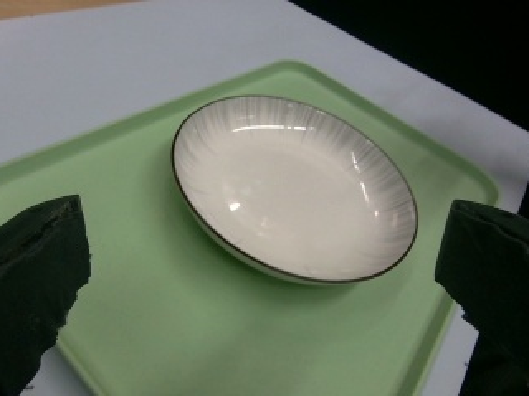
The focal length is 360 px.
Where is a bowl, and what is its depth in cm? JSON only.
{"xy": [295, 187], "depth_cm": 28.7}
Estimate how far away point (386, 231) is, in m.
0.257
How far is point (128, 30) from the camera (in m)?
0.417
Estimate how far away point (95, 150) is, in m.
0.269
